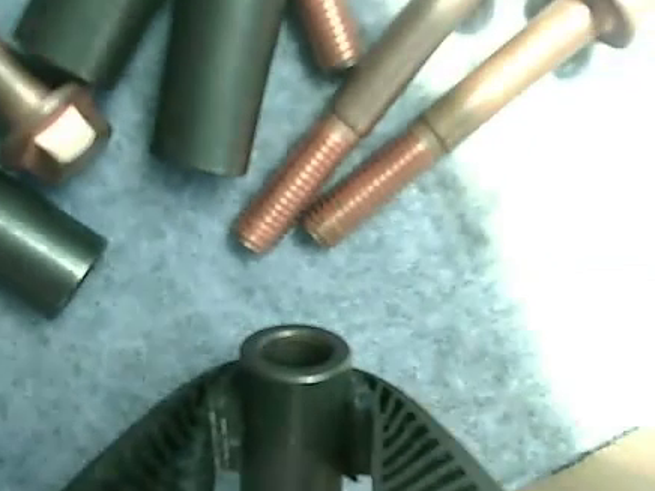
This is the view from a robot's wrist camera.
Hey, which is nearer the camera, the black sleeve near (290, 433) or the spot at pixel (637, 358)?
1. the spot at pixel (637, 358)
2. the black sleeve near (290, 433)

2

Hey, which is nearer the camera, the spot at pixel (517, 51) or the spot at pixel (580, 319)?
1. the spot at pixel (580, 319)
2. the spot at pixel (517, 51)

2

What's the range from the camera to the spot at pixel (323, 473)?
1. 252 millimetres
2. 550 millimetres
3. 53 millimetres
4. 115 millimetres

4

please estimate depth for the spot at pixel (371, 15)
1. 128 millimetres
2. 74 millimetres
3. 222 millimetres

1

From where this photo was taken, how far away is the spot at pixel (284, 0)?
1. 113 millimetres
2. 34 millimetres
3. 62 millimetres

1

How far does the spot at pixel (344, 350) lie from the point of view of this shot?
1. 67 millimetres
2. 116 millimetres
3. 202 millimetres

2

